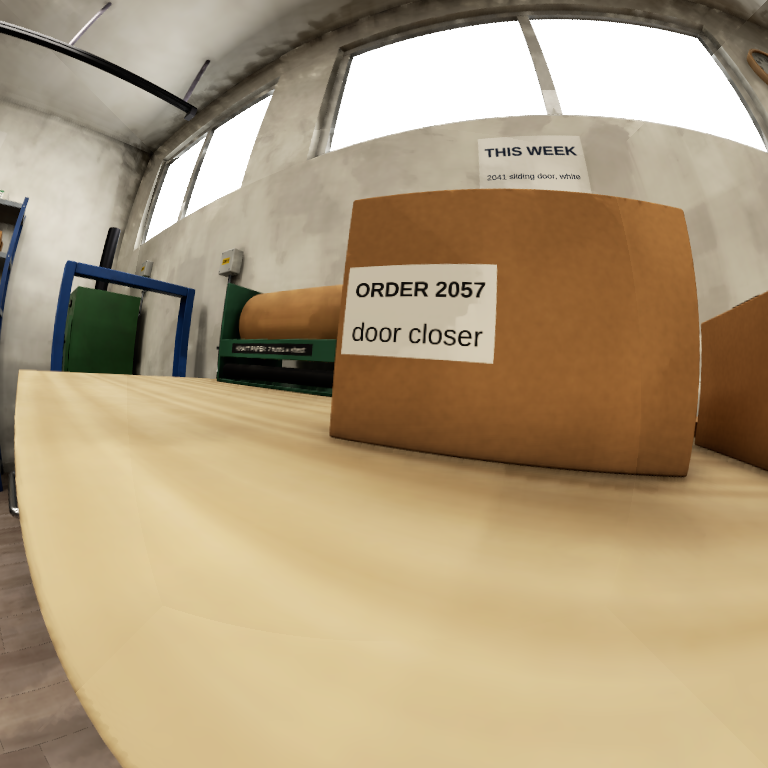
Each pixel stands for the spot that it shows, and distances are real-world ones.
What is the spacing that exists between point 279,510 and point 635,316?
0.610 feet

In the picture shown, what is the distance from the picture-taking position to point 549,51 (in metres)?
0.66

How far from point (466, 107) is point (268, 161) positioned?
0.85 metres

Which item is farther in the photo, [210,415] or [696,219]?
[696,219]

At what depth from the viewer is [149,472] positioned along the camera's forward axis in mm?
92

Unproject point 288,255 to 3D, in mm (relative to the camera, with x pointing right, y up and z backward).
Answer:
(-328, 441, -1034)

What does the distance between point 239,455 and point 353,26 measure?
83.98 inches

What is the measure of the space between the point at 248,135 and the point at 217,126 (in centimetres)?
53.6

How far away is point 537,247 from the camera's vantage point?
0.16 metres

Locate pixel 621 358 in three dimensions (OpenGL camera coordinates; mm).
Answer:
(124, 13, -140)

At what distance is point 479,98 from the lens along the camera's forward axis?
800mm

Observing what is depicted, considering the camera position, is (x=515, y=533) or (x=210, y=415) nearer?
(x=515, y=533)

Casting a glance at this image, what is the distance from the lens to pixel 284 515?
0.08 meters

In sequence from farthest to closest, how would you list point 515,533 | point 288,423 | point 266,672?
point 288,423 → point 515,533 → point 266,672

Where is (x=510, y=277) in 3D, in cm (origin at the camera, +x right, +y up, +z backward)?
(6.9, 5.8, -16.2)

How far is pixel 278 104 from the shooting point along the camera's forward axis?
1.16 metres

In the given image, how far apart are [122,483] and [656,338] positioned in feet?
0.79

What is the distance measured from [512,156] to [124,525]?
3.308ft

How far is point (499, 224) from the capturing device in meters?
0.16

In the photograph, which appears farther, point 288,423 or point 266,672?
point 288,423

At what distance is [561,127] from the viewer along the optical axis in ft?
2.06

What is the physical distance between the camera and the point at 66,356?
1138 millimetres

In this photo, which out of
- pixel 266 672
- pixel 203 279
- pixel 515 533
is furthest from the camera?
pixel 203 279
